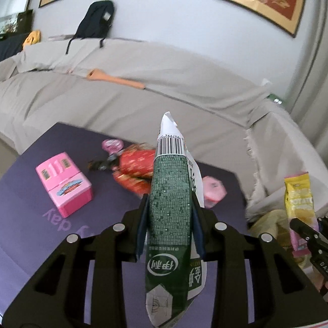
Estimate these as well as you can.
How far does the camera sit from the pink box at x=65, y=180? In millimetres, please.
227 millimetres.
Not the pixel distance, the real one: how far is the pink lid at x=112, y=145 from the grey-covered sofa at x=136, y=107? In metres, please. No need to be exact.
0.32 metres.
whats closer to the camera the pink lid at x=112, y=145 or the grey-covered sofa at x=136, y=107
The pink lid.
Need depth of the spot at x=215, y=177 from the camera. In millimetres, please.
403 millimetres.
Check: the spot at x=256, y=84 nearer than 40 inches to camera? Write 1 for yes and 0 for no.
1
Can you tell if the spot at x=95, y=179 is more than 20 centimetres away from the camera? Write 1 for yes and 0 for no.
1
